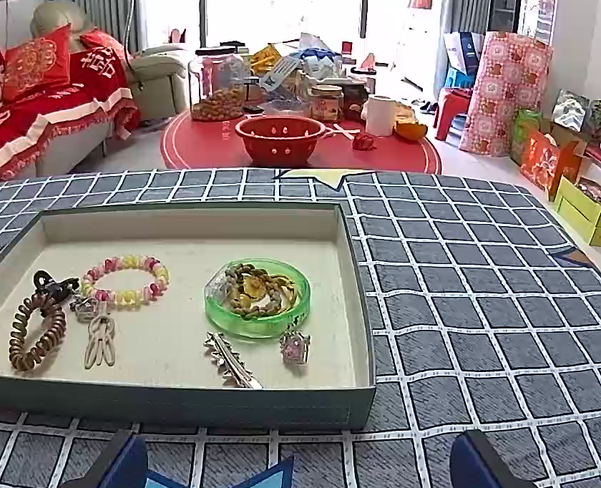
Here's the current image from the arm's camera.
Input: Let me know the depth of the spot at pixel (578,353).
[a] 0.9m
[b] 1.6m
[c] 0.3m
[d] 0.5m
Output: [c] 0.3m
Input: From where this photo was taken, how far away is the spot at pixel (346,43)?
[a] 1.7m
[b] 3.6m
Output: [a] 1.7m
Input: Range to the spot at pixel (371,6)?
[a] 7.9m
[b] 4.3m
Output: [b] 4.3m
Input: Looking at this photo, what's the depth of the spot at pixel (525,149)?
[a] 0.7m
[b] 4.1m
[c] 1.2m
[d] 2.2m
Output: [d] 2.2m
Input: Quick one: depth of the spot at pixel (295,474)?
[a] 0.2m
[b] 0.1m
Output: [a] 0.2m
